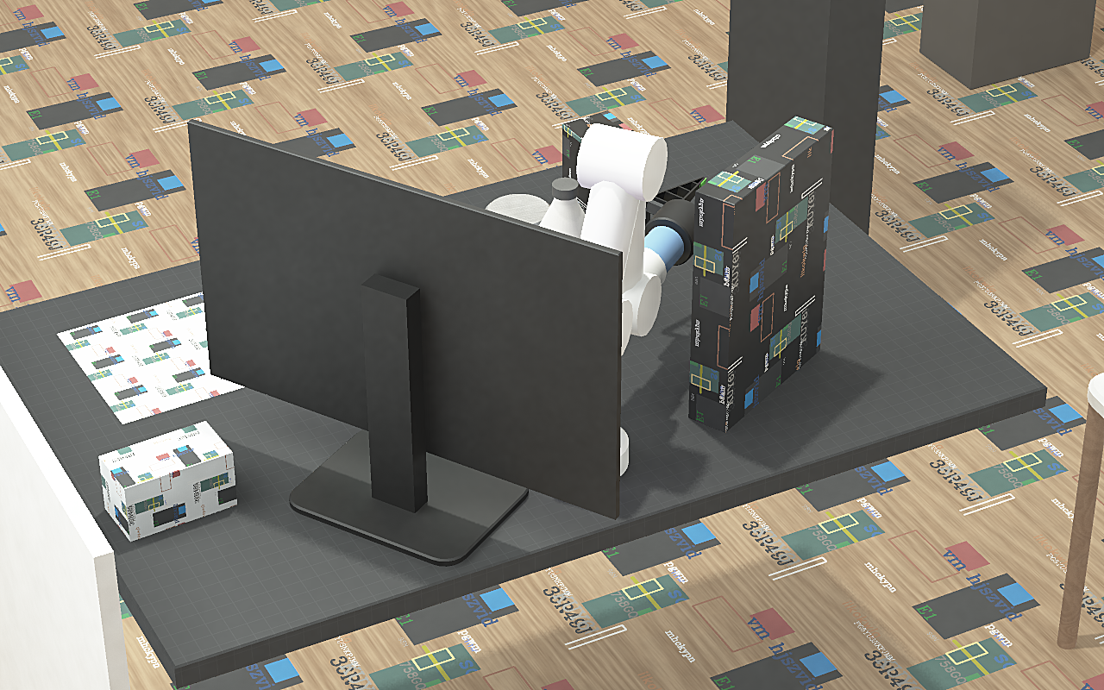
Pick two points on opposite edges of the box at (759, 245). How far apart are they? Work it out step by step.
Physical size ~ 31.3 cm
Edges: (749, 411), (766, 138)
Size in pixels = sqrt((766 - 749)**2 + (411 - 138)**2) = 274 px
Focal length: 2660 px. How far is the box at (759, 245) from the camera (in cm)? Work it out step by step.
Distance from the camera = focal length * physical size / size in pixels = 2660 * 31.3 / 274 = 303.9 cm
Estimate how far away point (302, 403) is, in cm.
287.6
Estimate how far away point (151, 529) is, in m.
2.810
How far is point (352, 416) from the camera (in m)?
2.844
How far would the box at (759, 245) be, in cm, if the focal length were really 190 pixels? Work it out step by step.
Distance from the camera = focal length * physical size / size in pixels = 190 * 31.3 / 274 = 21.7 cm
